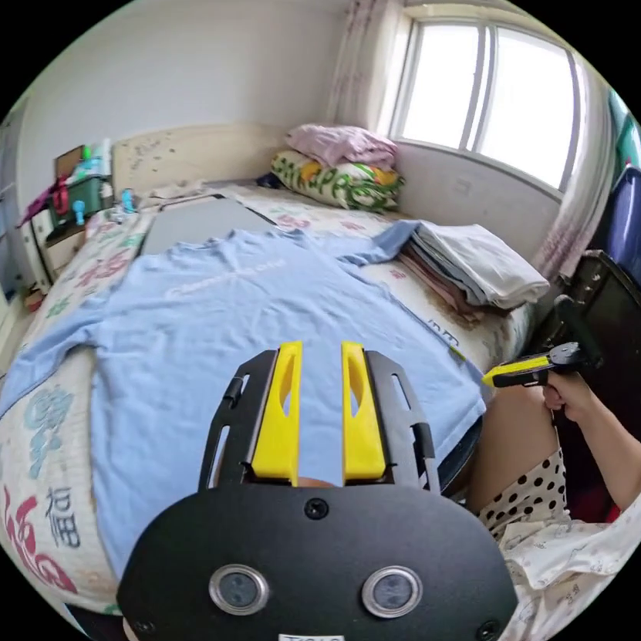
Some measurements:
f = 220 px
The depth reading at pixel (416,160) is 5.7 feet.
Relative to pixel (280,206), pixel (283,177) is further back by 2.1 feet.
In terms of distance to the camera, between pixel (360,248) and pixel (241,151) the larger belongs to pixel (241,151).
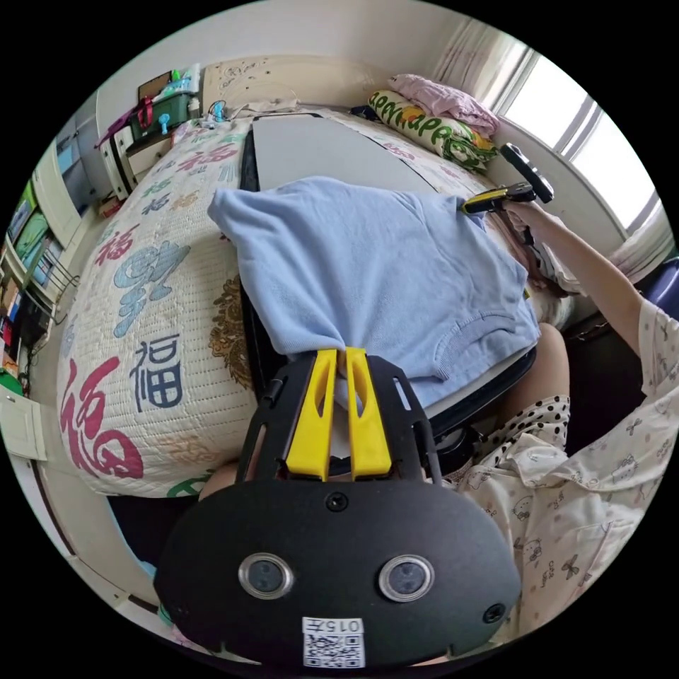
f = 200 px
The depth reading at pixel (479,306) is 1.3 feet.
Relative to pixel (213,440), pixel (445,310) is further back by 0.4 feet.
